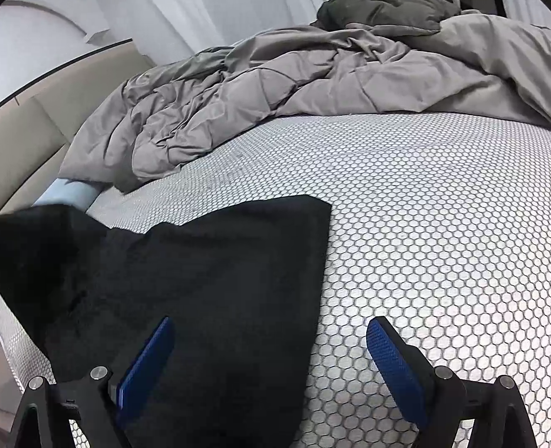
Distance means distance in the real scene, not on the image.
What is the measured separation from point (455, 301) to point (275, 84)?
0.57 m

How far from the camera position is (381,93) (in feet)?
1.35

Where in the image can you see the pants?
(197, 280)

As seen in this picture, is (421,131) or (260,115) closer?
(421,131)

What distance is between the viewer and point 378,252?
224 mm

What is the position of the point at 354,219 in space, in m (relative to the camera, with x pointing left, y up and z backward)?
(-0.084, 0.006, -0.262)

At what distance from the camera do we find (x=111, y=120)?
0.77 meters

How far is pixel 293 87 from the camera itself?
537mm

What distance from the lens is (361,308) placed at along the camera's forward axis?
19.2 cm

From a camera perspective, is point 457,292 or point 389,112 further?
point 389,112

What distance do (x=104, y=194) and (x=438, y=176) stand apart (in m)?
0.95

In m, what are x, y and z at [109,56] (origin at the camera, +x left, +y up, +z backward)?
(1.183, 1.269, -1.272)

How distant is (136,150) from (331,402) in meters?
0.73

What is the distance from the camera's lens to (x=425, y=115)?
0.38 meters

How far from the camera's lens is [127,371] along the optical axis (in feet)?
0.21

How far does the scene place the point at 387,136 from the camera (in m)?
0.36

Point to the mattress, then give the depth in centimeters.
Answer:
(446, 235), 20.7 centimeters

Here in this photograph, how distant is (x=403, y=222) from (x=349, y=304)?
0.338 ft

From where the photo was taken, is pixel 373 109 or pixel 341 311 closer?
pixel 341 311
